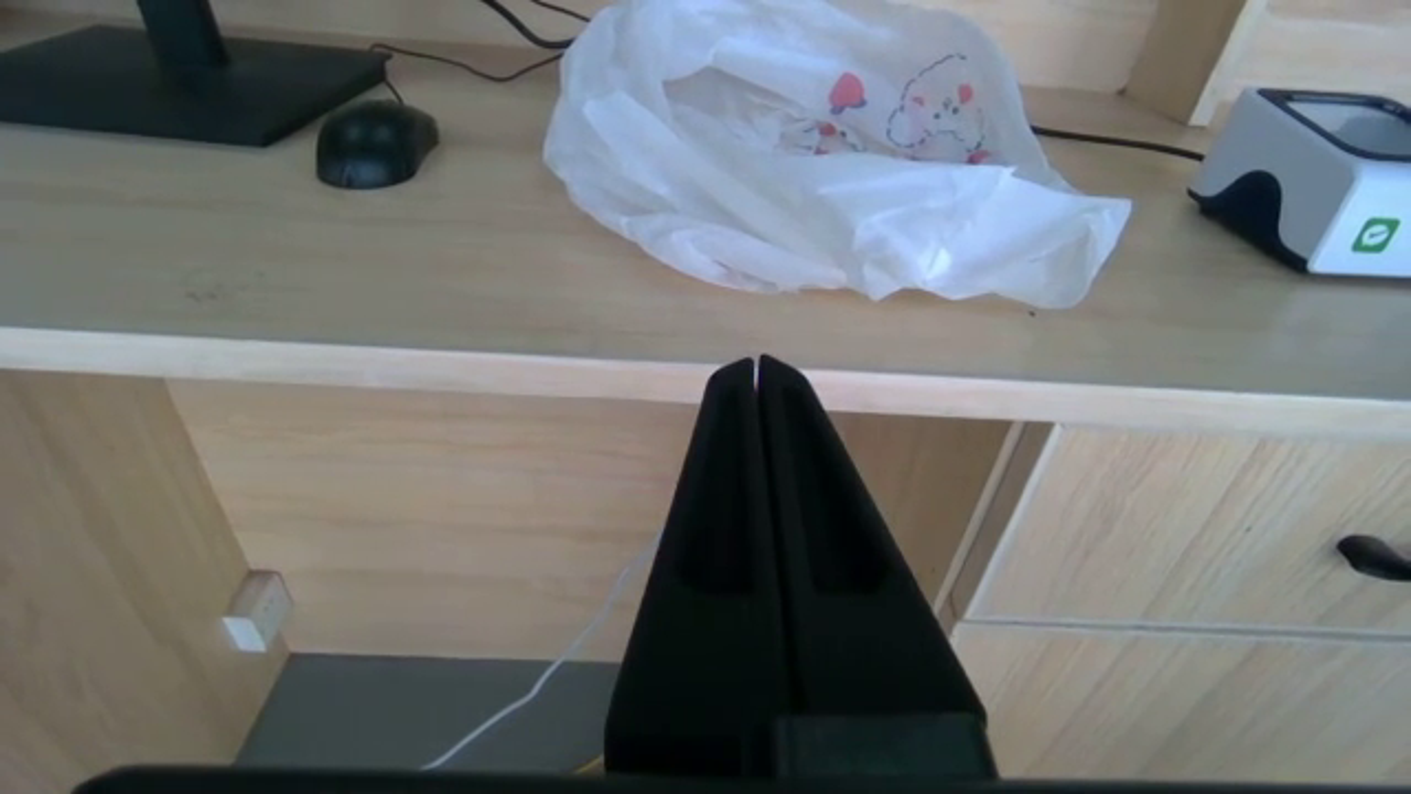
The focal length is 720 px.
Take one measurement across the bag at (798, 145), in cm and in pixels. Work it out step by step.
True size: about 24.4 cm
Edge pixels: (548, 133), (1043, 158)
Size in the image = sqrt((1043 - 548)^2 + (158 - 133)^2) = 496 px
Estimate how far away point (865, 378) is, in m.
0.264
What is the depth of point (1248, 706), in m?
0.401
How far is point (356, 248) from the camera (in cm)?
32.0
